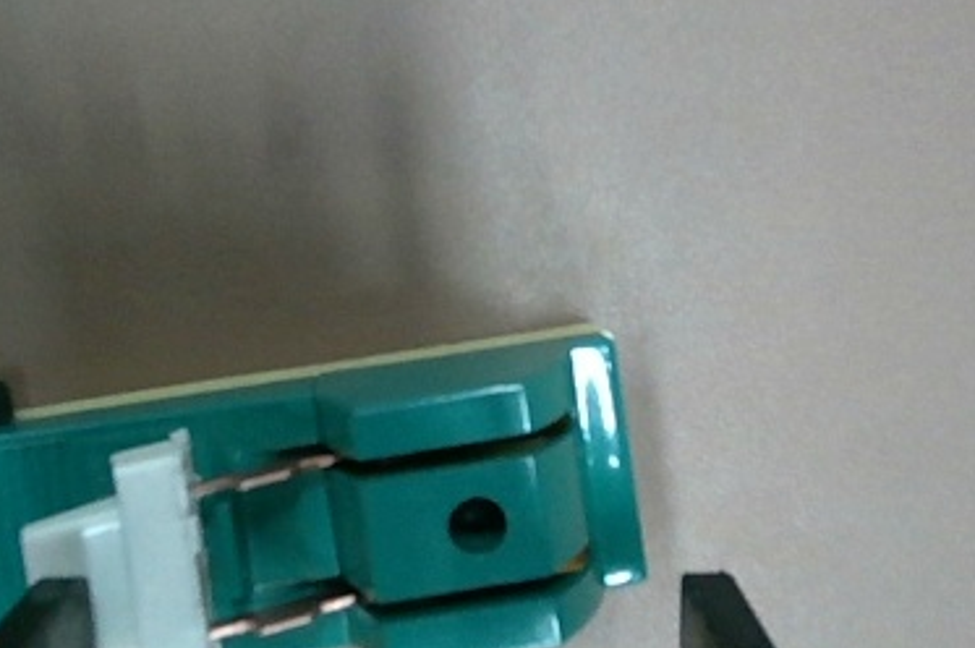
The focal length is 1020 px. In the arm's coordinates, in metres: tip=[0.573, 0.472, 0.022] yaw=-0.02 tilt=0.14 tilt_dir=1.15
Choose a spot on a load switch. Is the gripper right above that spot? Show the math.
Load switch: at (351, 526)
Spot straight below the gripper: (381, 612)
Gap right in the image ~ -0.004 m
Gap up in the image ~ 0.016 m
Image right, in the arm's axes = (cos(yaw), sin(yaw)) = (cos(-0.02), sin(-0.02)) = (1.000, -0.020)
Image up, in the arm's axes = (-sin(yaw), cos(yaw)) = (0.020, 1.000)
Move = gap right * image right + gap up * image up = -0.004 * (1.000, -0.020) + 0.016 * (0.020, 1.000) = (-0.004, 0.016) m
Target = tip + move = (0.573, 0.472) + (-0.004, 0.016) = (0.569, 0.488) m
Distance to move = sqrt((-0.004)**2 + 0.016**2) = 0.016 m
Lined up (within 0.02 m)? 0.016 < 0.02, so yes
